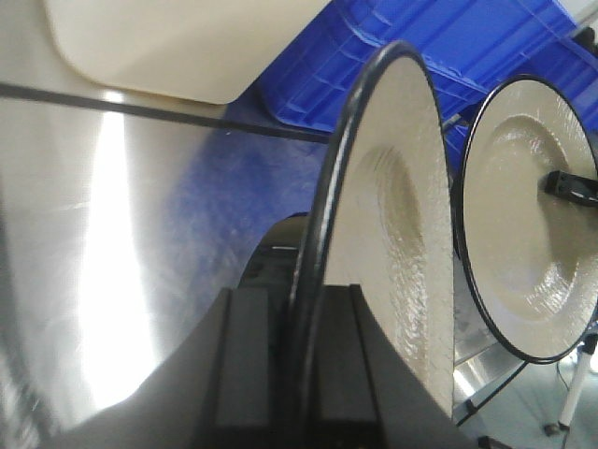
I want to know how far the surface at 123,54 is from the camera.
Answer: about 43.8 cm
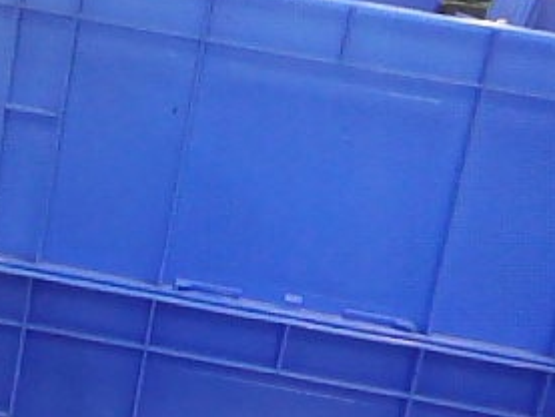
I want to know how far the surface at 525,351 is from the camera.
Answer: about 51.8 cm
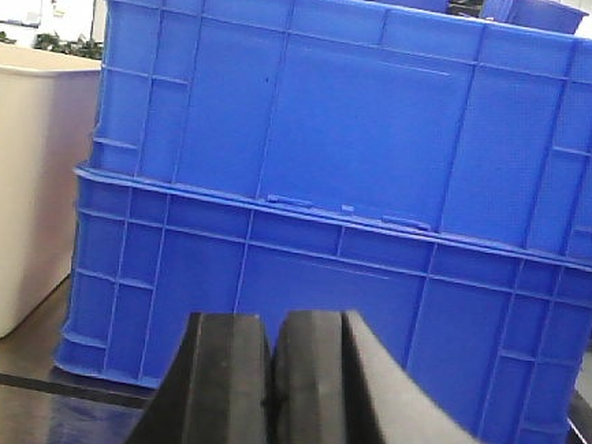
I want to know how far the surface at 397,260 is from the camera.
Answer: about 51.8 cm
